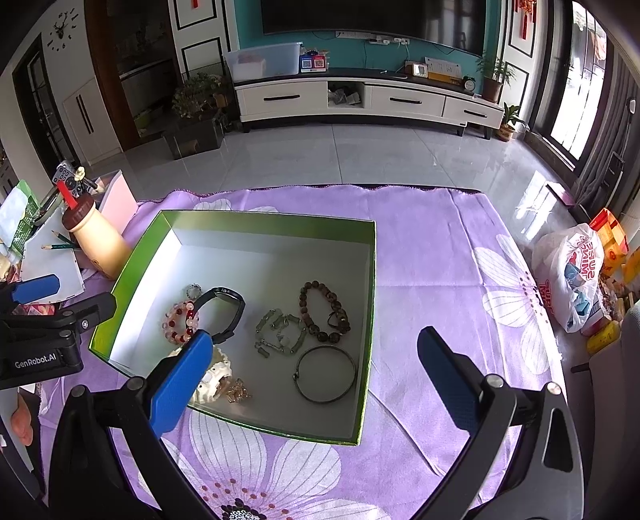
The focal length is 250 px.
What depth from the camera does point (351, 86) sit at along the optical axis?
1375mm

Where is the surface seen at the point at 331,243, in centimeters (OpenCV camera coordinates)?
(1.6, -1.9, 27.9)

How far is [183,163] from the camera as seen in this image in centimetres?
137.9

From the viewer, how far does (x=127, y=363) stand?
0.217 m

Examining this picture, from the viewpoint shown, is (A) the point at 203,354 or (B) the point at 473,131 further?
(B) the point at 473,131

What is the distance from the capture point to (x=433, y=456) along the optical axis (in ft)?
0.529

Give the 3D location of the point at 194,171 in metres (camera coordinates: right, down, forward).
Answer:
(-0.747, -0.542, 1.302)

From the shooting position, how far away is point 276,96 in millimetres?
1331

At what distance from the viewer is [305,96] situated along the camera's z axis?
1.344m

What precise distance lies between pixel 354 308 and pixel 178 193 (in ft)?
1.202

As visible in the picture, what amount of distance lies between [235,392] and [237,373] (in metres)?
0.024

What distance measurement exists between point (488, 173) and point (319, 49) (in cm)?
142.7

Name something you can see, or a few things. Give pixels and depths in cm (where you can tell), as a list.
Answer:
- dark metal bangle (326, 374)
- cream watch (212, 380): 18.1 cm
- brown bead bracelet (324, 310)
- green box (260, 229): 27.9 cm
- brown cap (79, 211)
- plastic bag (572, 276)

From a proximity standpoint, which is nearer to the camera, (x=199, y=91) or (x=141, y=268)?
(x=141, y=268)

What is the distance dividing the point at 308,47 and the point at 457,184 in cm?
135.4

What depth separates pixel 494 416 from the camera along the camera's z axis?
0.148ft

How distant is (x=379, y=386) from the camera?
21.4 cm

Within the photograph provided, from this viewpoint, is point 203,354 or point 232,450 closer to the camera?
point 203,354
